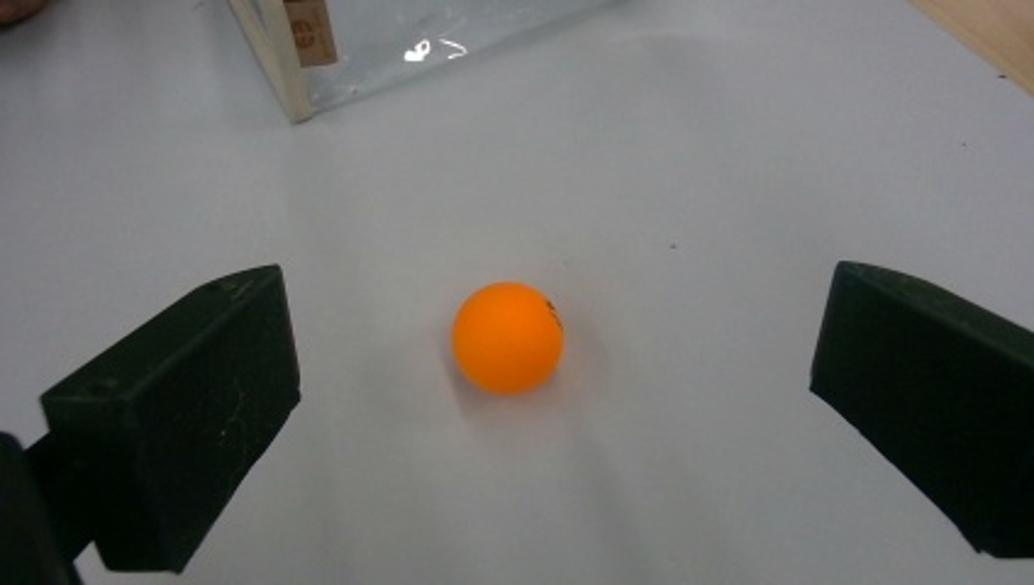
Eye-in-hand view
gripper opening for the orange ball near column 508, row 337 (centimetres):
4
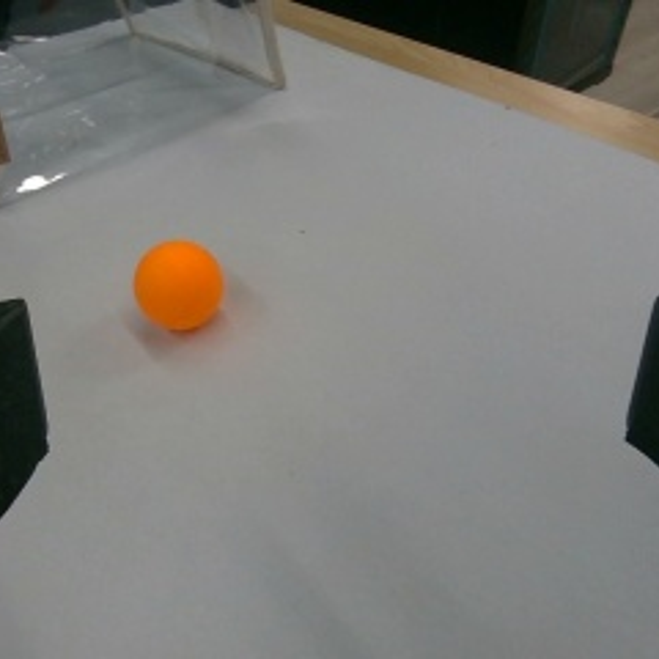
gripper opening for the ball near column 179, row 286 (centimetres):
4
